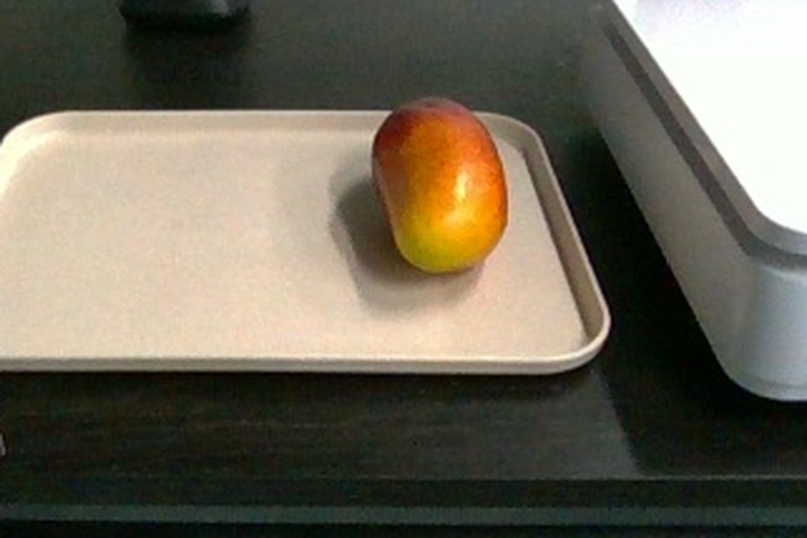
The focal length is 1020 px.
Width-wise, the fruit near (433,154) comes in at 2.3 in.
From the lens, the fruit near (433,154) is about 18.2 in away.
